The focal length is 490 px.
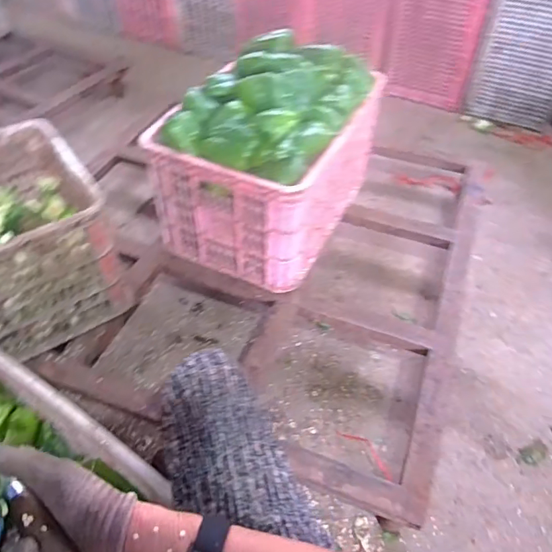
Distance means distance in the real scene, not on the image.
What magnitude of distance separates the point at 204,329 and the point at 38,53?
4.279 feet

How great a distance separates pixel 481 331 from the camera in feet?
3.746

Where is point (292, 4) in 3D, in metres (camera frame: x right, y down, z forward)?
(0.060, -0.971, 1.756)

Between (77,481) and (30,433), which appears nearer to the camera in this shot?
(77,481)

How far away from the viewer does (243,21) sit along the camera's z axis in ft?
6.173

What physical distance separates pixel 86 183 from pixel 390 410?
73.9 centimetres

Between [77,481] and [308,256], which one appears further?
[308,256]

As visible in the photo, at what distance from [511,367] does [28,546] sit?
1023mm

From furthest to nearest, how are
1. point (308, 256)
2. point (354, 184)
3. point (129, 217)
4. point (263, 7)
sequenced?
point (263, 7), point (129, 217), point (354, 184), point (308, 256)

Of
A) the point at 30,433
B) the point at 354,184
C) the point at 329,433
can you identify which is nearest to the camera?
the point at 30,433

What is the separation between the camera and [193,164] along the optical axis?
35.83 inches

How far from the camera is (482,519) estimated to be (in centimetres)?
88.0

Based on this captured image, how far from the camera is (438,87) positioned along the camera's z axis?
171.5 centimetres

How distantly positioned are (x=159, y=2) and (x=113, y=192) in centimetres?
98.7

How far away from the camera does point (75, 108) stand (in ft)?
5.582

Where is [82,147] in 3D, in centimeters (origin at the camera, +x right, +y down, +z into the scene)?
(-69.4, -46.2, 175.9)

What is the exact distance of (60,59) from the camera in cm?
186.5

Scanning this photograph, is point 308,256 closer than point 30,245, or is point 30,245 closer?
point 30,245

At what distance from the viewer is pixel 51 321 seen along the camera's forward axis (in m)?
0.931

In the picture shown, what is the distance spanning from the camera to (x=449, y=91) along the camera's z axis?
170.5 centimetres

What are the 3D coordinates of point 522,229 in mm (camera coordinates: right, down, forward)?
(682, -129, 1360)

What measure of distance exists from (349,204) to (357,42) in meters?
0.835

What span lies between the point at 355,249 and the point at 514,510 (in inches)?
27.35
